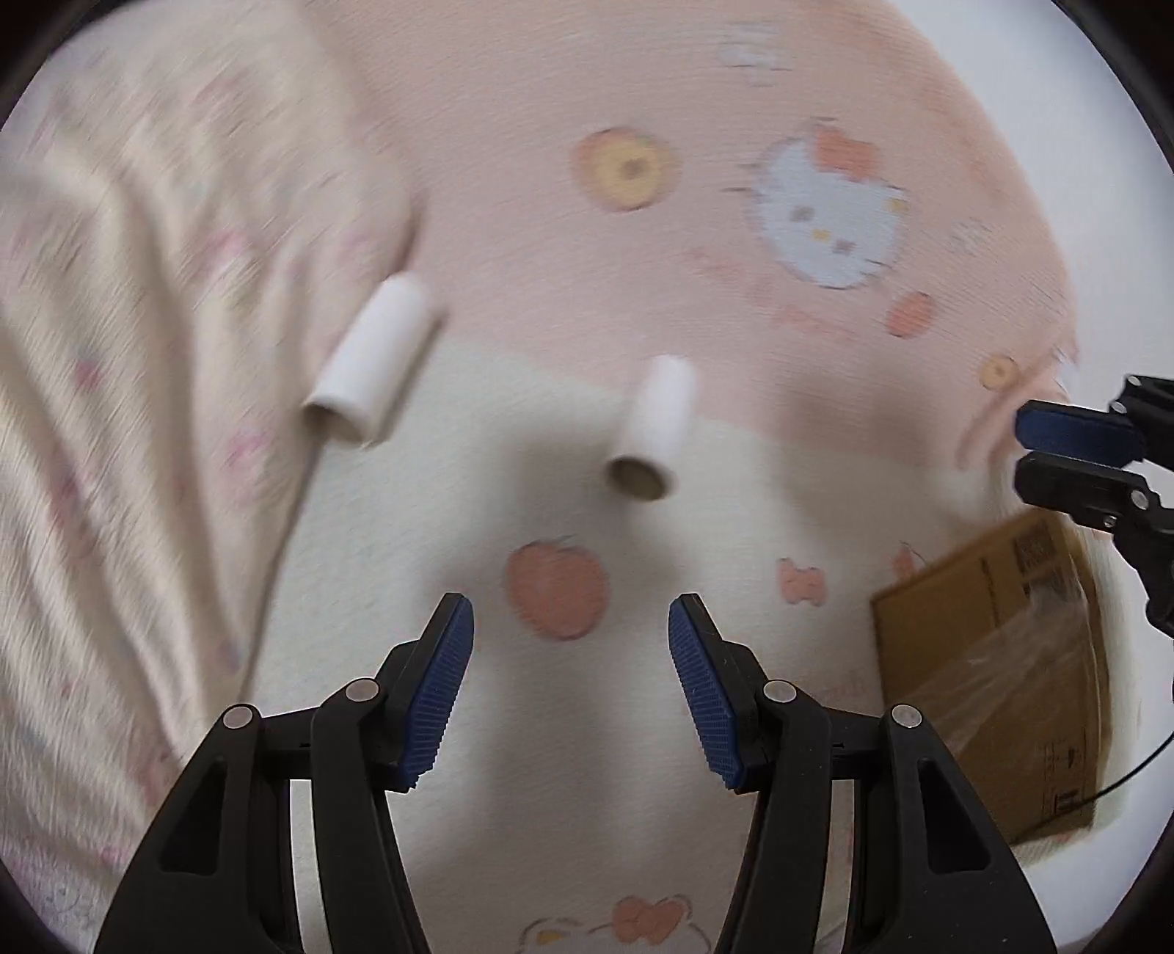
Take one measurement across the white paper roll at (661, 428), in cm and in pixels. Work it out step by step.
Physical size ≈ 4.3 cm
Edges: (624, 420), (688, 435)
Size in pixels = √((688 − 624)² + (435 − 420)²) = 66 px
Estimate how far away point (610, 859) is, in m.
0.17
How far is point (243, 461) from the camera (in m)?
0.16
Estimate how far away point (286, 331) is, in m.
0.18
